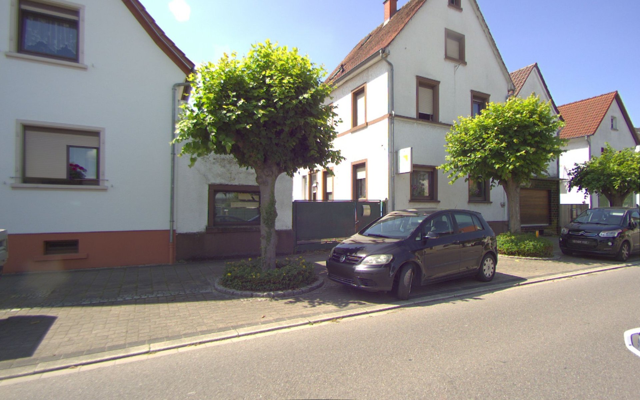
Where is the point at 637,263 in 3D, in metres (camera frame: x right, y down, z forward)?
(8.97, 1.66, 9.33)

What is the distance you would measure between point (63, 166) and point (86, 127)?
1.06m

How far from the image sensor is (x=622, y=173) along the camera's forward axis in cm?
1366

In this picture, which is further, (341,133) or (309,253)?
(341,133)

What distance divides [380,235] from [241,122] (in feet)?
11.2

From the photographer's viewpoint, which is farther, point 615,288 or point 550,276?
point 550,276

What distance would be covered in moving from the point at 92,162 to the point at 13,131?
1580 mm

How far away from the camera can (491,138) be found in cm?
1021

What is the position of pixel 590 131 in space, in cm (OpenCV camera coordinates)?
(1689, -428, 2069)

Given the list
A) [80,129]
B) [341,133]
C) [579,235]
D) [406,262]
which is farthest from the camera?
[341,133]

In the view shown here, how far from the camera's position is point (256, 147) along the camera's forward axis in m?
6.80

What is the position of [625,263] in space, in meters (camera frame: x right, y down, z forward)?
(8.72, 1.68, 9.43)

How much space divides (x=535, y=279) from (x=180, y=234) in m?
8.94

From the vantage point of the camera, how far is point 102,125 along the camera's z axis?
8.25 meters

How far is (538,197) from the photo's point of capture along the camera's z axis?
18.2 meters

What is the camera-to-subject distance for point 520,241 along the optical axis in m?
10.4

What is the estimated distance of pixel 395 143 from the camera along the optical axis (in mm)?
12949

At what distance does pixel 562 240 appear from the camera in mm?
10908

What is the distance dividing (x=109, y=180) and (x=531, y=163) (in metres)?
12.4

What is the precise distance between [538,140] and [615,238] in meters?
3.79

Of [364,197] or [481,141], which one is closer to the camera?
[481,141]

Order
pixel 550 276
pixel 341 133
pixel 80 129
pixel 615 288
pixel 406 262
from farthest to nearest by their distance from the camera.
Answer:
pixel 341 133, pixel 80 129, pixel 550 276, pixel 615 288, pixel 406 262

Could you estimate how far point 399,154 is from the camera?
12549 mm
